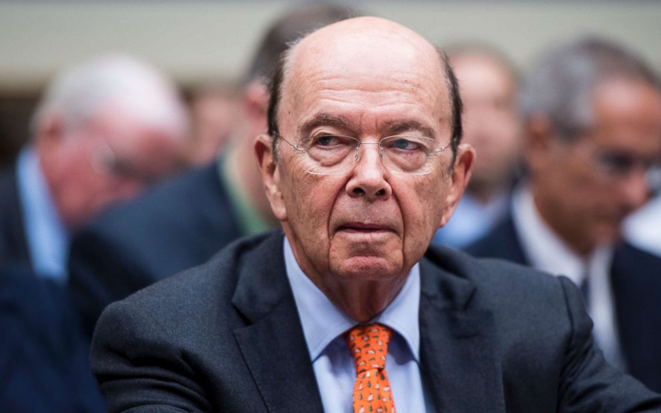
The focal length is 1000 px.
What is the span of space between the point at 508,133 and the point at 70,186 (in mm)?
2331

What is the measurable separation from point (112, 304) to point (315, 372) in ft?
1.44

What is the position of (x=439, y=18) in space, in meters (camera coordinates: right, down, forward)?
(0.88, -1.51, 8.00)

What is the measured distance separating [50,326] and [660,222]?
10.3 feet

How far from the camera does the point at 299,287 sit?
2.15 metres

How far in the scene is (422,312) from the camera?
2.20 meters

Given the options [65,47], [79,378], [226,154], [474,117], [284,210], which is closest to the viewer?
[284,210]

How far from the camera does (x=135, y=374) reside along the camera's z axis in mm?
1949

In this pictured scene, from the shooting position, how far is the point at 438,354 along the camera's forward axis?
2.12m

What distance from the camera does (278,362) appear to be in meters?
2.04

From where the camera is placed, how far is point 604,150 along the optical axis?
12.3 feet

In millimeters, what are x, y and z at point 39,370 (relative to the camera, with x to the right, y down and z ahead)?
(-952, 535, 3258)

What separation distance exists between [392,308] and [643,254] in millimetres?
1946

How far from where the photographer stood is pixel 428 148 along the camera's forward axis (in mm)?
2023

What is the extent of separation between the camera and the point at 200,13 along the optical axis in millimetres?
7934

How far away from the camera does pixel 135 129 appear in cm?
468

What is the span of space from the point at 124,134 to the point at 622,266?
2.33 meters

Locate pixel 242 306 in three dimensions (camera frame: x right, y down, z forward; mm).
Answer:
(-185, 210, 2086)

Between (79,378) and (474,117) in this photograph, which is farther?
(474,117)

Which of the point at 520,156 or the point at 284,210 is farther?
the point at 520,156

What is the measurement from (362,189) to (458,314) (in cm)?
45

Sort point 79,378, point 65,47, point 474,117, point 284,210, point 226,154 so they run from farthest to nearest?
point 65,47 → point 474,117 → point 226,154 → point 79,378 → point 284,210

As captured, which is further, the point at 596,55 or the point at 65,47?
the point at 65,47
